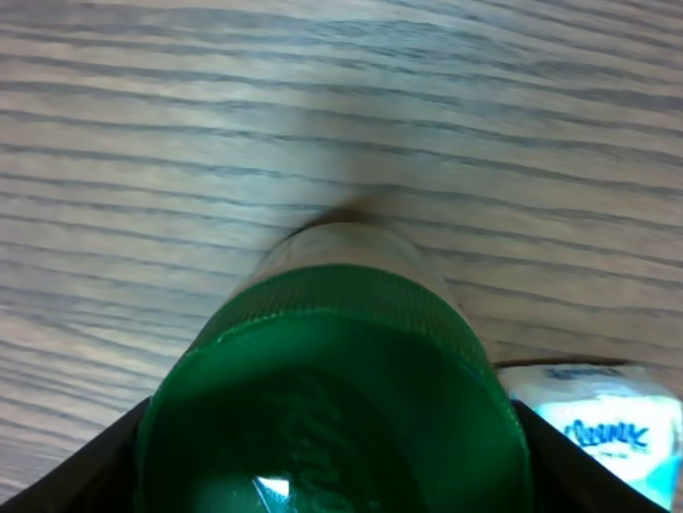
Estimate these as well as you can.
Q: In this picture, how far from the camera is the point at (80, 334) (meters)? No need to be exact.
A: 0.16
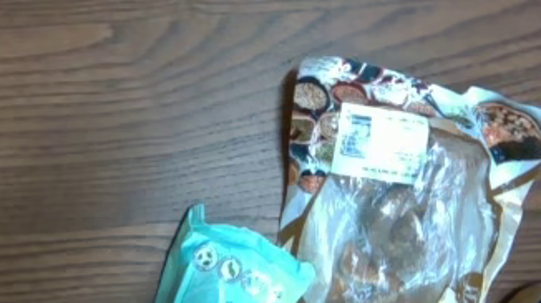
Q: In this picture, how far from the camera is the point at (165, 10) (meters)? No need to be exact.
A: 0.33
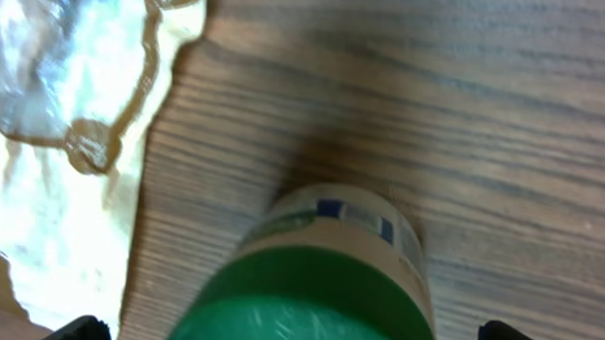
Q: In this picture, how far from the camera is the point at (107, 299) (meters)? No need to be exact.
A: 0.18
